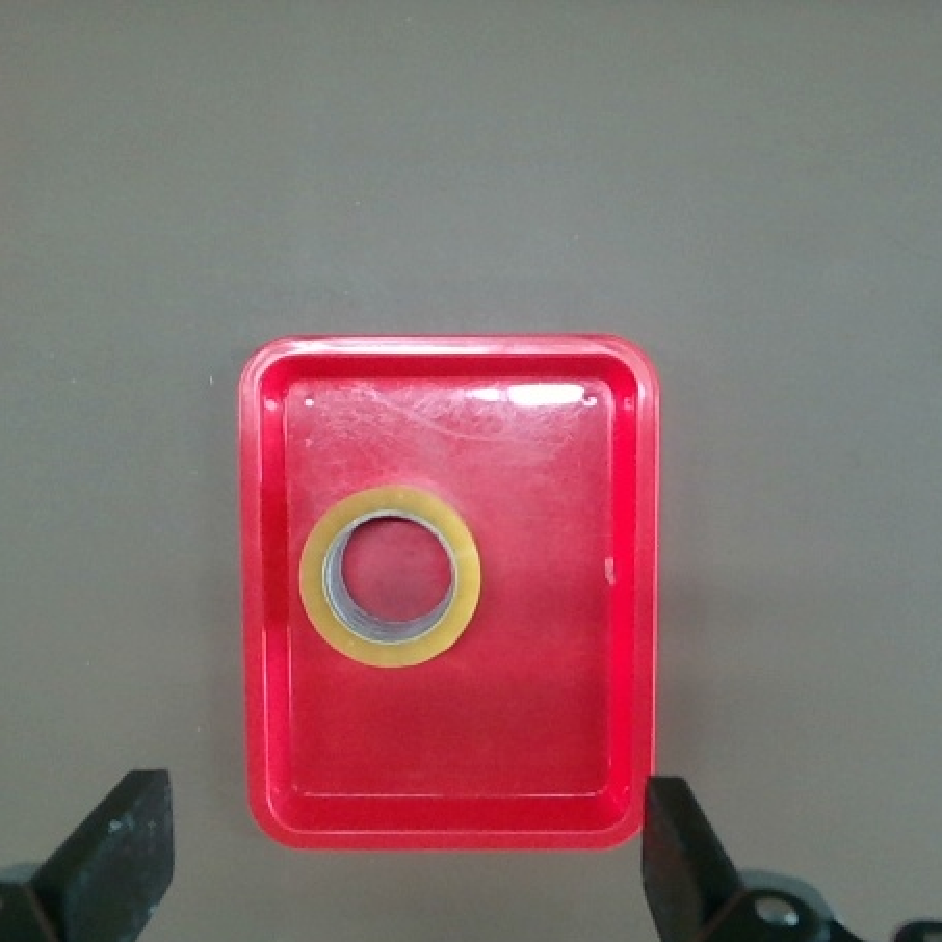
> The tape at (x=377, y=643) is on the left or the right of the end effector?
Left, I think.
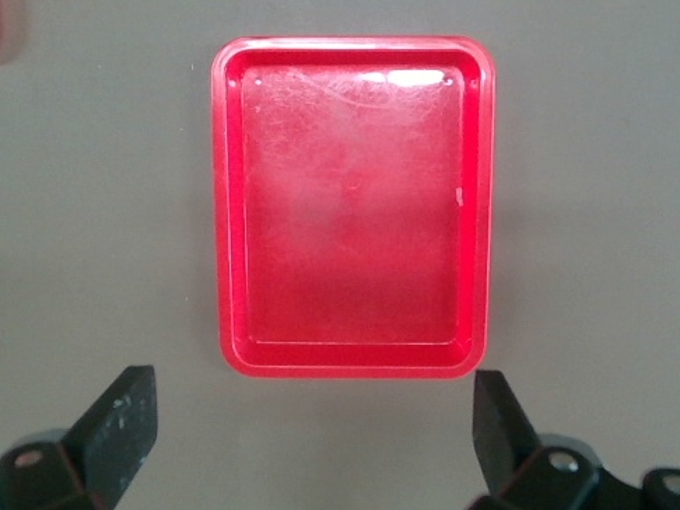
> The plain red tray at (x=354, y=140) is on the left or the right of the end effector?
Right, I think.
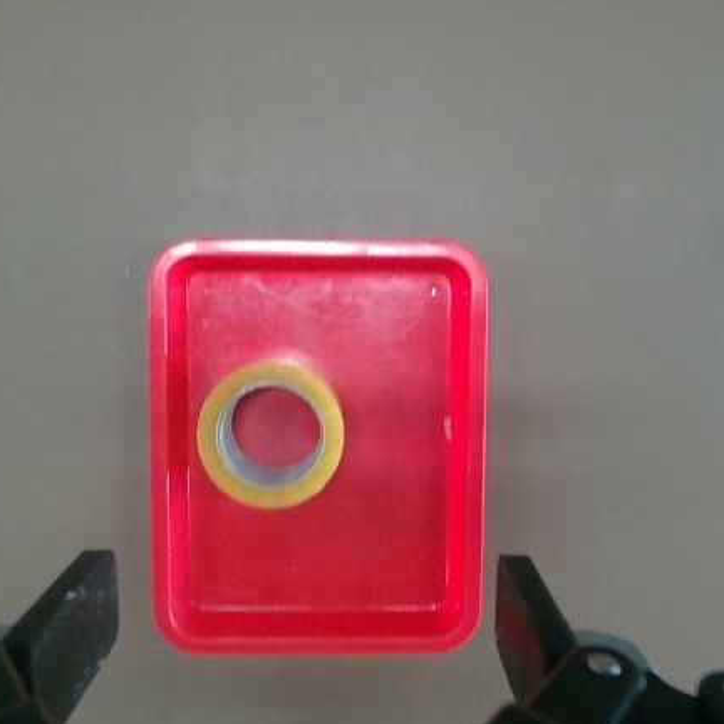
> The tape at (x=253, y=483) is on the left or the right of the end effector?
Left, I think.
